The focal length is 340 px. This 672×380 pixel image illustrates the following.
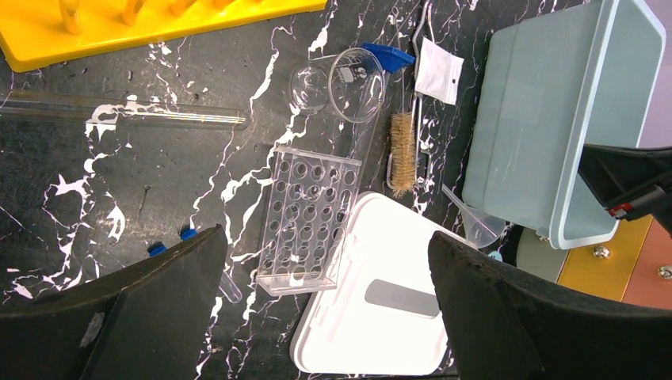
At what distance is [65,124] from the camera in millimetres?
224

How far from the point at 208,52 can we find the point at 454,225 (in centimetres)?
40.1

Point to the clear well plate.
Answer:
(305, 218)

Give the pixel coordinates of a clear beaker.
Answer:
(357,73)

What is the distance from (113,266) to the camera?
25.8cm

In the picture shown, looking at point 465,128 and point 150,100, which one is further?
point 465,128

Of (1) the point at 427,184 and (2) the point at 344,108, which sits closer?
(2) the point at 344,108

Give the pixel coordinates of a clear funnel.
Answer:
(475, 225)

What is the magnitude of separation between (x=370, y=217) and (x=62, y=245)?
27.7 centimetres

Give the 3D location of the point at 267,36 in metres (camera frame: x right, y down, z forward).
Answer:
(-0.053, -0.134, 0.291)

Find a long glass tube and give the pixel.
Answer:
(126, 116)

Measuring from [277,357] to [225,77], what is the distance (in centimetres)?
28.6

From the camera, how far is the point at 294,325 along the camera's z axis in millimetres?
372

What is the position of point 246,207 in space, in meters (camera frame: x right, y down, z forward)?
(-0.076, 0.012, 0.311)

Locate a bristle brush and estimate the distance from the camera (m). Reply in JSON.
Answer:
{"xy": [402, 142], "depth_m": 0.385}

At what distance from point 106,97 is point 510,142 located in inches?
16.82

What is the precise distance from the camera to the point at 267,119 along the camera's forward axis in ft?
1.003

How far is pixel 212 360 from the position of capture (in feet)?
1.056

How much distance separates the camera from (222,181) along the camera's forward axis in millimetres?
293

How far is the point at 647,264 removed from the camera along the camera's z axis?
473mm

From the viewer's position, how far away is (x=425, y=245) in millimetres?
453

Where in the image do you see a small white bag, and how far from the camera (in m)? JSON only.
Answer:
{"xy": [439, 70], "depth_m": 0.411}

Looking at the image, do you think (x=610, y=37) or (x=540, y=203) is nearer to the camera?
(x=540, y=203)
